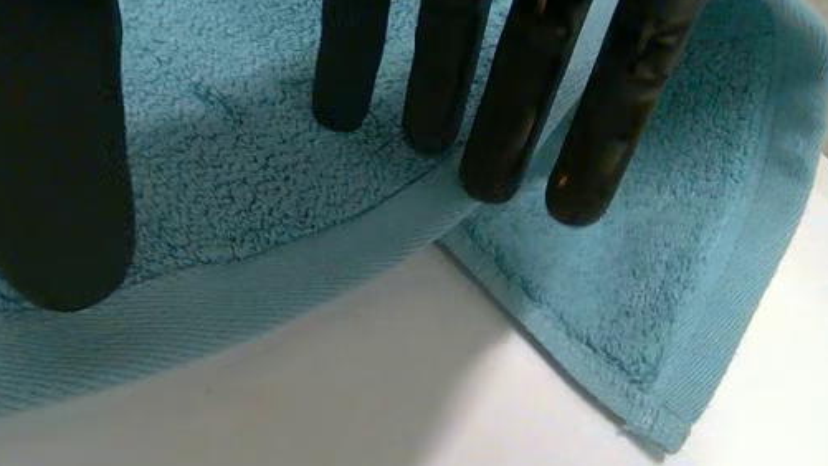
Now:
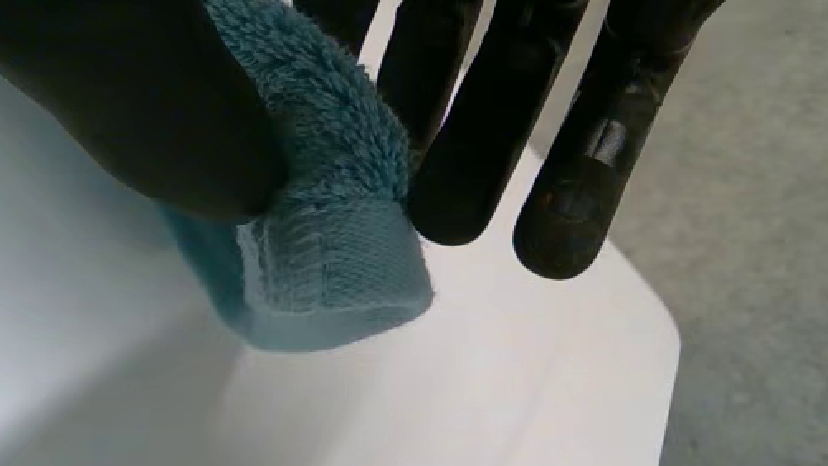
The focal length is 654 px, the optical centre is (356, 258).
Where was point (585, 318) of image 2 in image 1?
out of view
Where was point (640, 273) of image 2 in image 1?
out of view
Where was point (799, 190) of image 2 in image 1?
out of view
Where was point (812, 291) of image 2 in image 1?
out of view
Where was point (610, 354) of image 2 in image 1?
out of view
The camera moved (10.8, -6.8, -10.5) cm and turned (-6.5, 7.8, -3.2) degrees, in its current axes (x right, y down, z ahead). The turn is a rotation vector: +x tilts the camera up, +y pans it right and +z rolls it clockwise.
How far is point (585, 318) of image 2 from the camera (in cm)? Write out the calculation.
Match in image 1: out of view, so can't triangulate
Depth ≈ 58.0 cm
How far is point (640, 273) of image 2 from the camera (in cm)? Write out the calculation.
Match in image 1: out of view, so can't triangulate
Depth ≈ 71.8 cm
